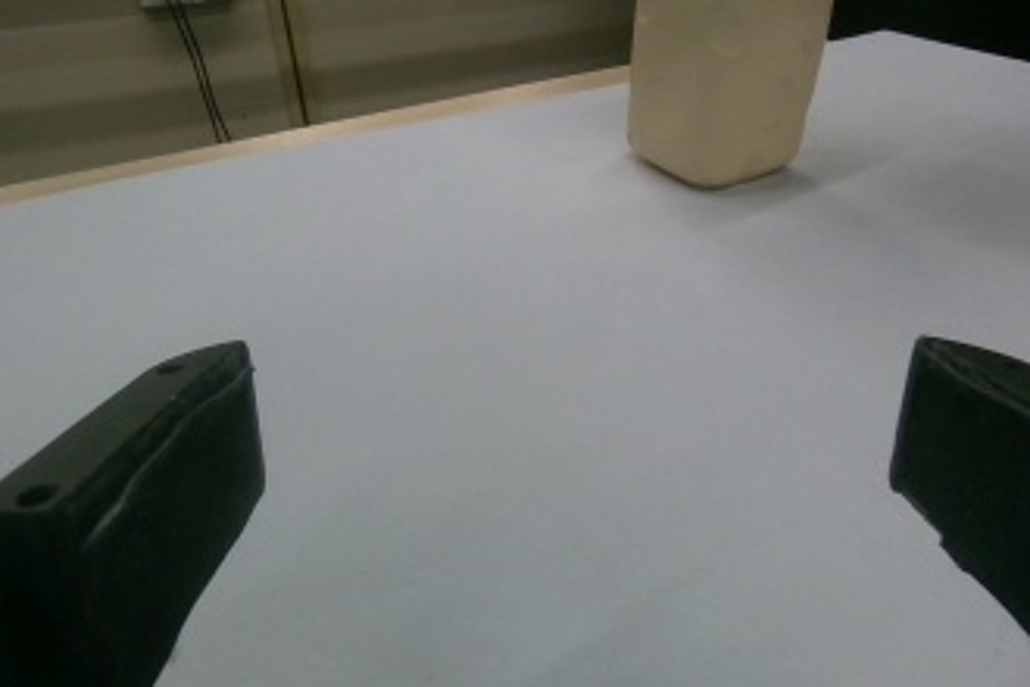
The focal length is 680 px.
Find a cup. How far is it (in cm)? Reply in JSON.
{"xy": [725, 29], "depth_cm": 32.2}
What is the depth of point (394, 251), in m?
0.33
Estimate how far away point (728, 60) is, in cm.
32.8
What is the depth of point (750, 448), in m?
0.22
